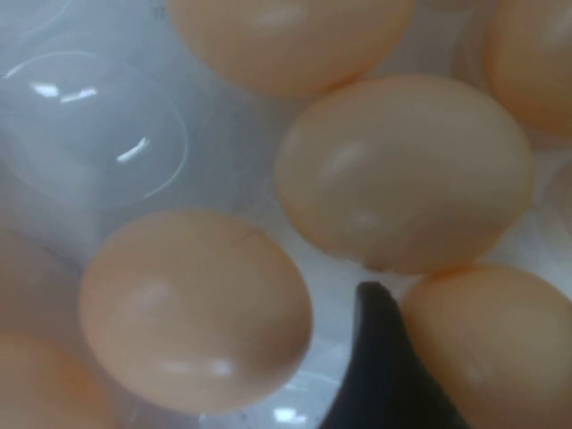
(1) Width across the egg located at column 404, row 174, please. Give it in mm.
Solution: 58 mm
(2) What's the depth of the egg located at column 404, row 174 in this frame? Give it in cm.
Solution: 12 cm
